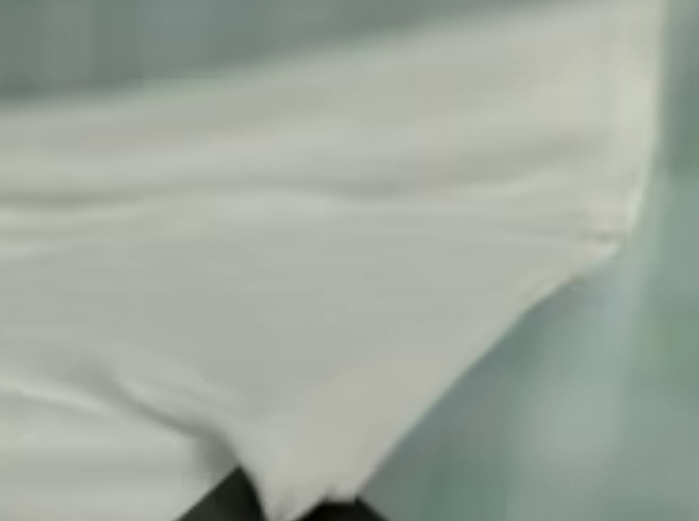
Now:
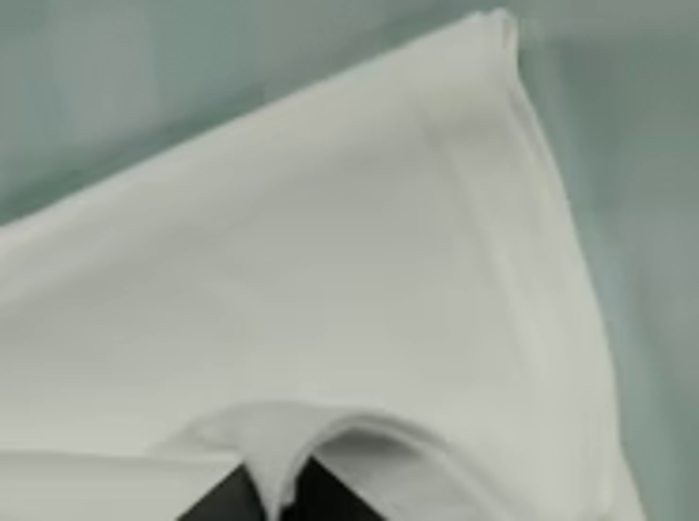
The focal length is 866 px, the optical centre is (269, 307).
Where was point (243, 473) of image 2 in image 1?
on the gripper
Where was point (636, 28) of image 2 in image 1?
out of view
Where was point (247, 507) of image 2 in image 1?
on the gripper
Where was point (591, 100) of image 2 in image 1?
out of view
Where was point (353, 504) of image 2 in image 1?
on the gripper
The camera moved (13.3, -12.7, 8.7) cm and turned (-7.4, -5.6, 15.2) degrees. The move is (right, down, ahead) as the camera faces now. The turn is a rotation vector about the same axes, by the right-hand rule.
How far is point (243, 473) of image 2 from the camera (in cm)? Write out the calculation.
In image 1: it moves with the camera, so can't triangulate
Depth by eye ~ 17.9 cm
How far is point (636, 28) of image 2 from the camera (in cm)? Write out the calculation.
In image 1: out of view, so can't triangulate
Depth by eye ~ 20.6 cm
